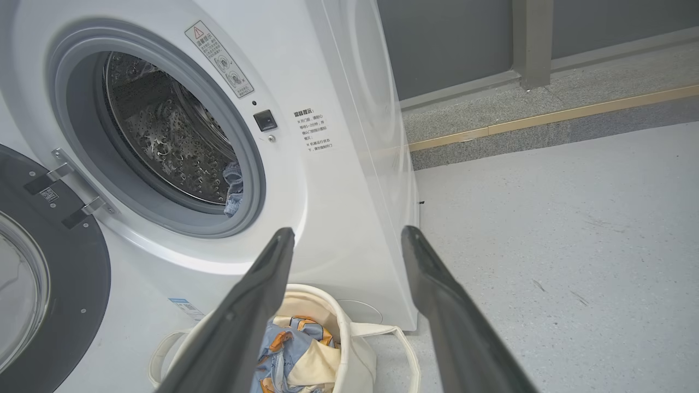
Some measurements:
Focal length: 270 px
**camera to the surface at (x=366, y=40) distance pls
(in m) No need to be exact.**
Looking through the camera, the surface at (x=366, y=40) is about 0.45 m away.

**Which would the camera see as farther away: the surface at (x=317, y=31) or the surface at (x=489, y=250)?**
Comparing the surface at (x=489, y=250) and the surface at (x=317, y=31), the more distant object is the surface at (x=489, y=250).

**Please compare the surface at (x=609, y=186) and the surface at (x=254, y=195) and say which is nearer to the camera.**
Between the surface at (x=254, y=195) and the surface at (x=609, y=186), the nearer to the camera turns out to be the surface at (x=254, y=195).

